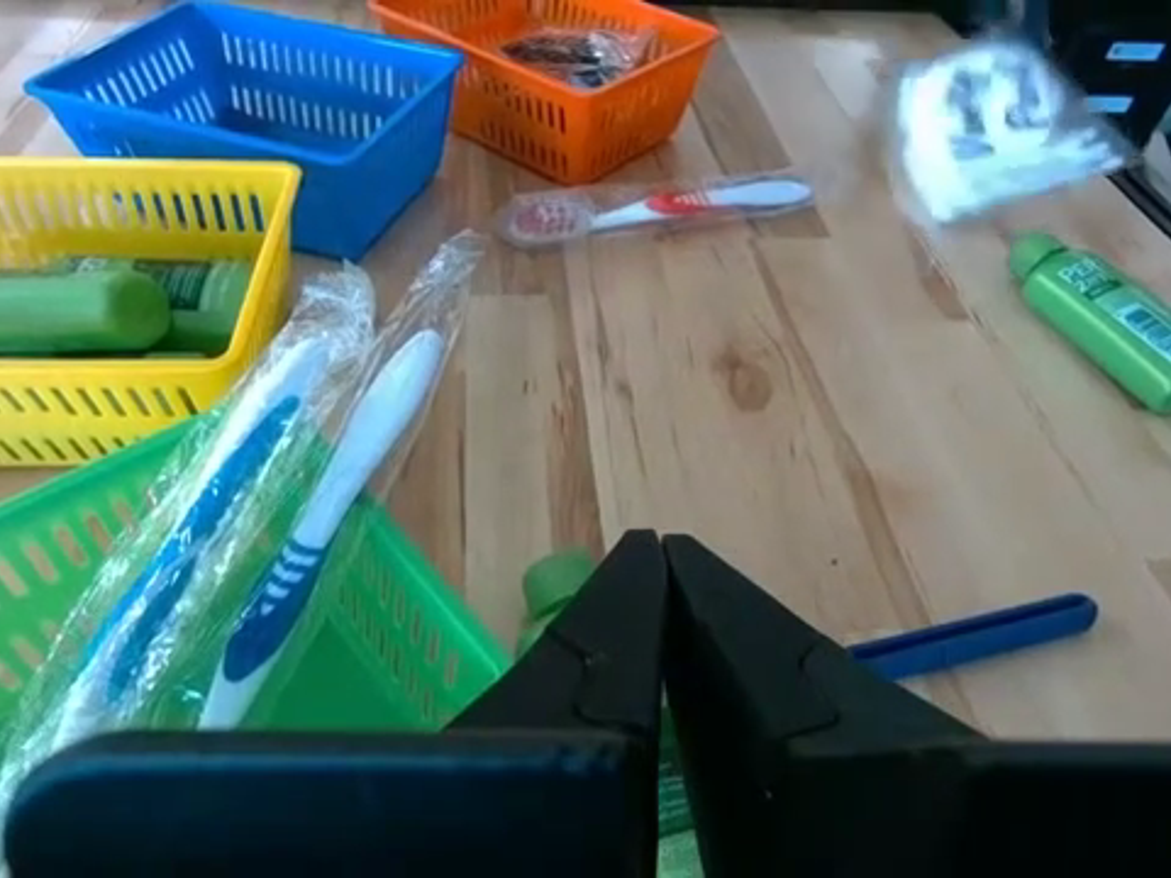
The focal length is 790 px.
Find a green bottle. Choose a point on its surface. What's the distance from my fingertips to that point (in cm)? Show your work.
Where the fingertips would meet: at (659, 583), depth ≈ 11.0 cm
Green bottle: at (1157, 354), depth ≈ 29.5 cm
Forward = object depth - fingertip depth = 29.5 - 11.0 = 18.5 cm
Right of the fingertips ≈ 20.5 cm
Down from the fingertips ≈ -5.3 cm
Total distance = sqrt(forward^2 + right^2 + down^2) = sqrt(18.5^2 + 20.5^2 + (-5.3)^2) = 28.1 cm
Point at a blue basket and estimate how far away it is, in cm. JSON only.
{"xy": [225, 81], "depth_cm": 39.3}
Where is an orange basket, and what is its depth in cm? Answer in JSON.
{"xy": [567, 130], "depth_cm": 36.2}
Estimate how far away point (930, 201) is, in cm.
39.5
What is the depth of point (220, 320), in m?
0.27
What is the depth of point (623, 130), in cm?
38.2
